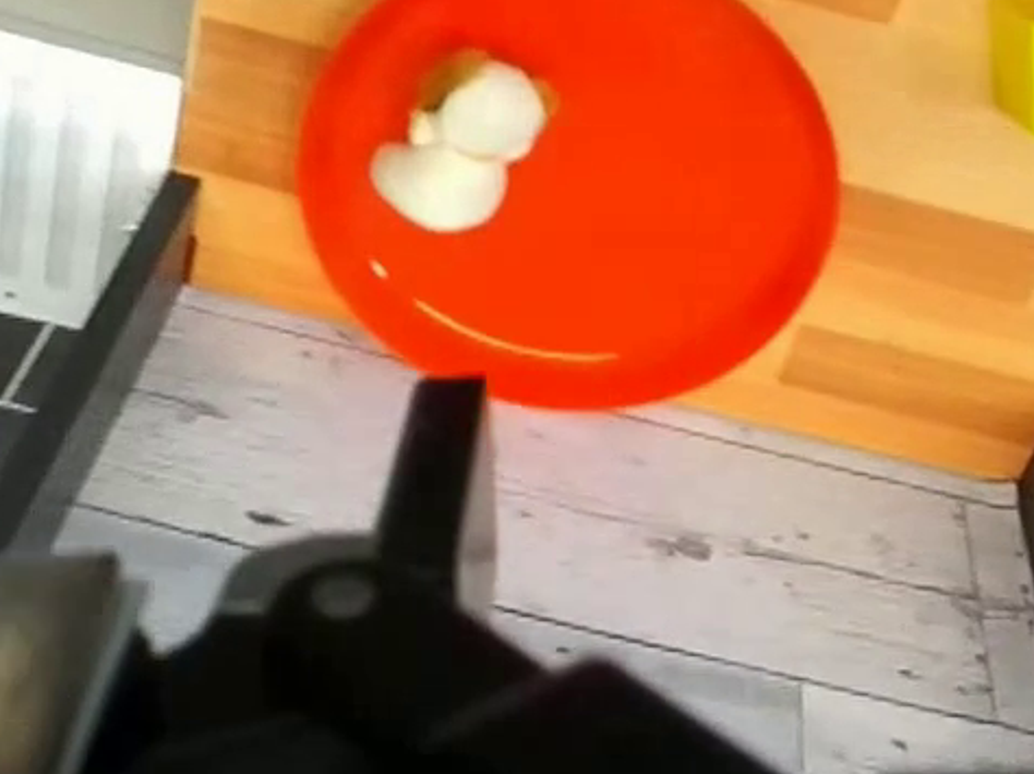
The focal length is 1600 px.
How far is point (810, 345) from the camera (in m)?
0.60
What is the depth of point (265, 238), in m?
0.58
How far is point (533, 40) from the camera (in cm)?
53.5
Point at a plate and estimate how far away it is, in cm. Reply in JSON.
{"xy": [662, 184], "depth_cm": 56.2}
